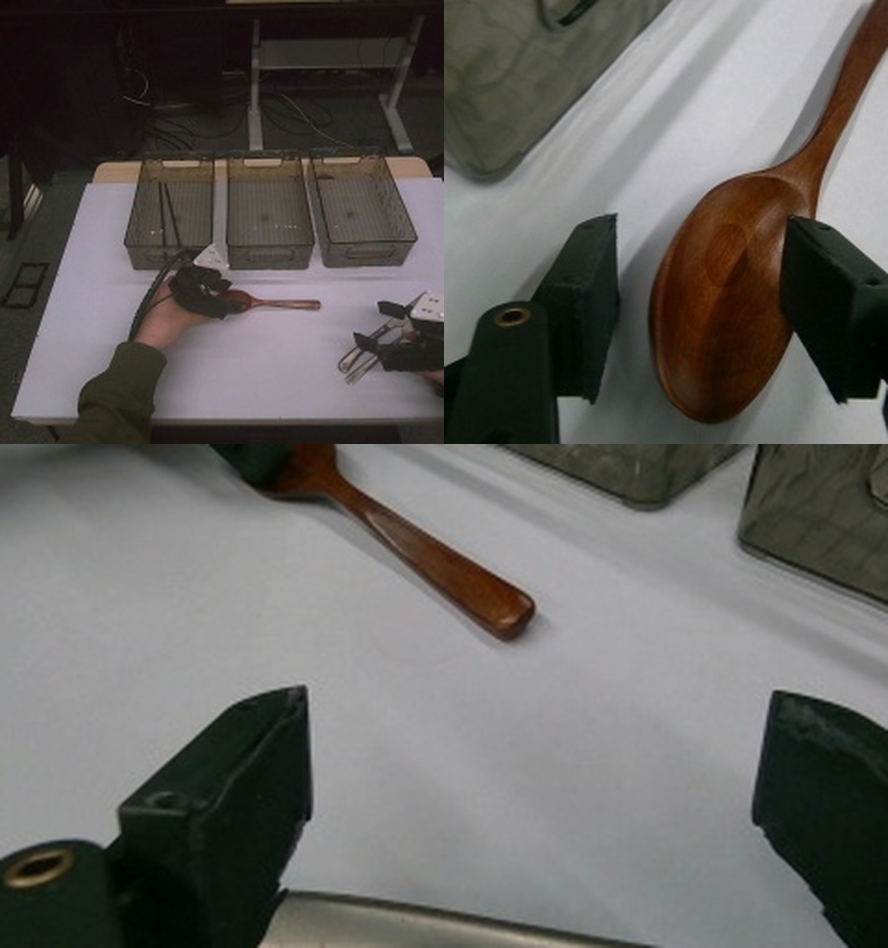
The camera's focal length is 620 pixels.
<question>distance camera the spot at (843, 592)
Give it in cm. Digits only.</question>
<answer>18.2</answer>
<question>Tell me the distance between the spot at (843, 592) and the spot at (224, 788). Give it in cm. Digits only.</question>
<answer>19.0</answer>
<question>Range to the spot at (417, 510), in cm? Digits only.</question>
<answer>24.2</answer>
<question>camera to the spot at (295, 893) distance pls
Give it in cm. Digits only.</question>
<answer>14.2</answer>
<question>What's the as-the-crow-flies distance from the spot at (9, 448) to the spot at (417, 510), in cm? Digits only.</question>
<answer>24.6</answer>
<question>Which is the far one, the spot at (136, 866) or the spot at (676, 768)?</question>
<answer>spot at (676, 768)</answer>
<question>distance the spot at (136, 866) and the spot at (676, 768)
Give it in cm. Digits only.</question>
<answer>12.4</answer>
